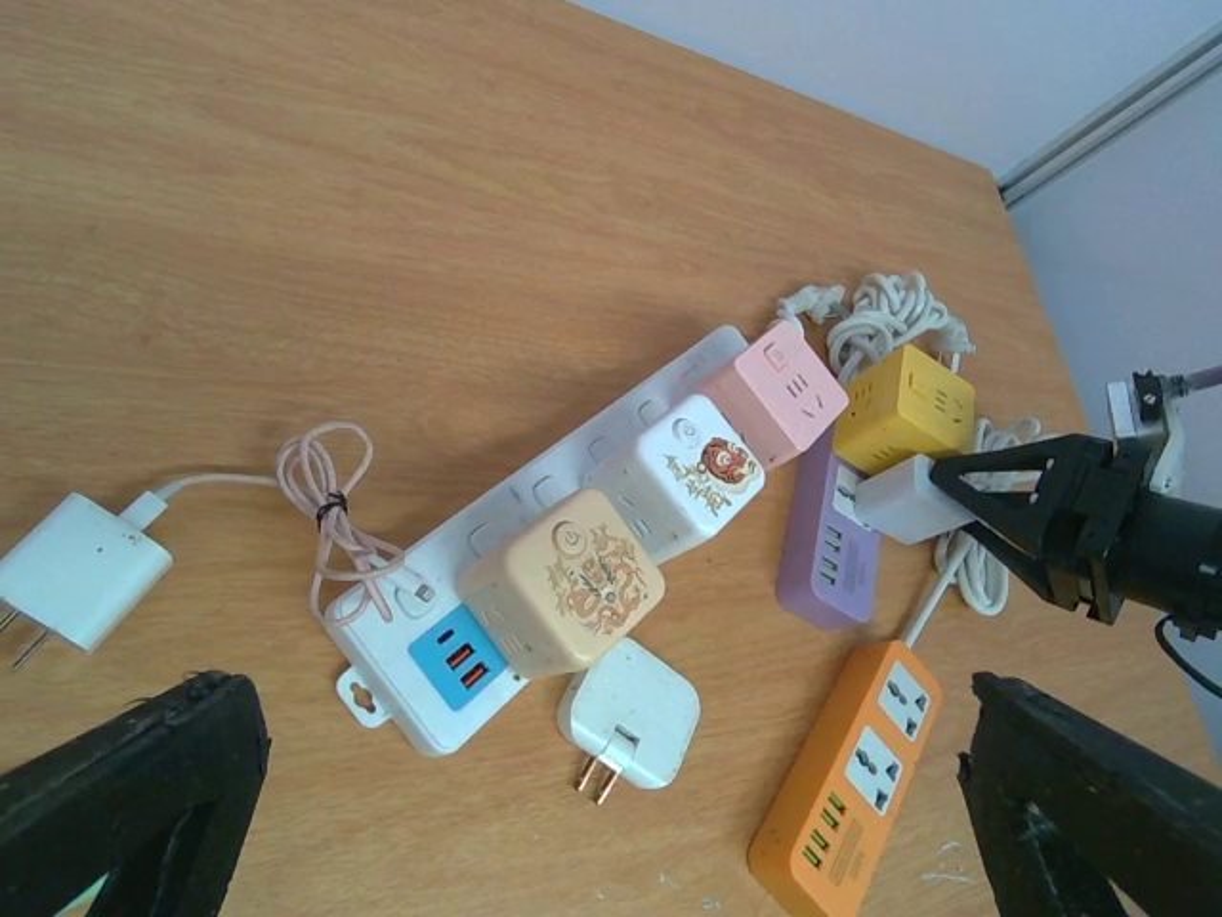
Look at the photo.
Once the photo is flipped top to bottom, which side of the frame holds the long white power strip at 405,679, left or right? left
Which way would a fan aimed from the white plug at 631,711 at the purple power strip at 829,558 push the air, right or left as seen by the camera? right
From the camera's viewpoint, on which side of the long white power strip at 405,679 is the white plug not located: right or left? left
If this photo were flipped left to right, which half would the purple power strip at 829,558 appear in, right or left? left
